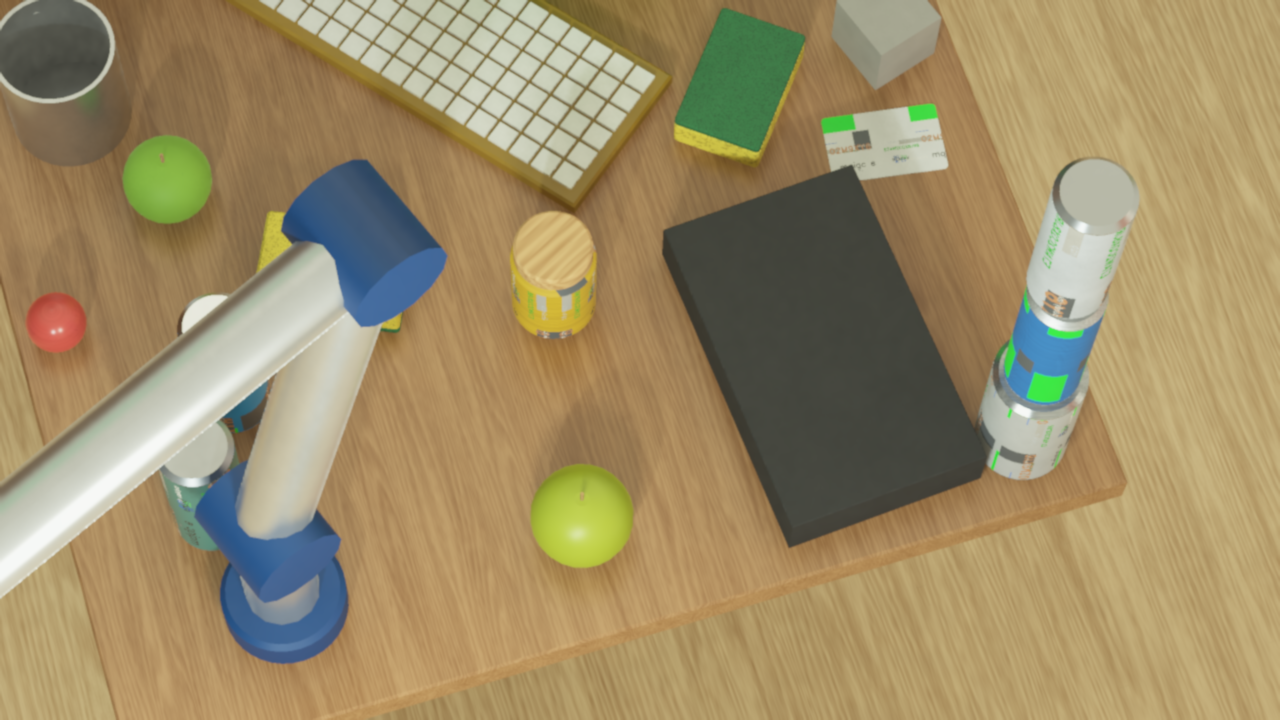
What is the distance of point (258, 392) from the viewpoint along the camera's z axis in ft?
7.689

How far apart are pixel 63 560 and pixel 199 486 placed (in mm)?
1118

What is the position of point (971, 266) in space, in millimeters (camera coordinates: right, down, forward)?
(241, -68, 2447)

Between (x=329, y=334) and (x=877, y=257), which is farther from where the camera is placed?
(x=877, y=257)

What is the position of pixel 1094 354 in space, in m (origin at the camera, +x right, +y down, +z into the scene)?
(0.461, -0.006, 3.416)

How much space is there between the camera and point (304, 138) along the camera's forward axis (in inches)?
97.56

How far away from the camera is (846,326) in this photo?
238.0 centimetres

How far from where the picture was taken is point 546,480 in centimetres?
232.4

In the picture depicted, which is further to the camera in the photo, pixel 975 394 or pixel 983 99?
pixel 983 99

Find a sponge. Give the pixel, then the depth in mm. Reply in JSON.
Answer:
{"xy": [739, 87], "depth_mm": 2466}

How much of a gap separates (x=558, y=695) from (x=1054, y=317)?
1217 millimetres

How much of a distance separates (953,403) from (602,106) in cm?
34.9

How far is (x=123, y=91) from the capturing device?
8.006 feet

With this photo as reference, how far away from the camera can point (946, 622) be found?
3302 millimetres

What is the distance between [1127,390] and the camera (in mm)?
3401

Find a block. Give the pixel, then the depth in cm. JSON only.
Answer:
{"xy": [885, 35], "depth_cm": 245.8}

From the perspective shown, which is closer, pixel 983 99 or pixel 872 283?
pixel 872 283

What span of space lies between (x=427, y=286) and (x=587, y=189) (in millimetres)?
516

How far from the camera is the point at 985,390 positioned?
7.643ft
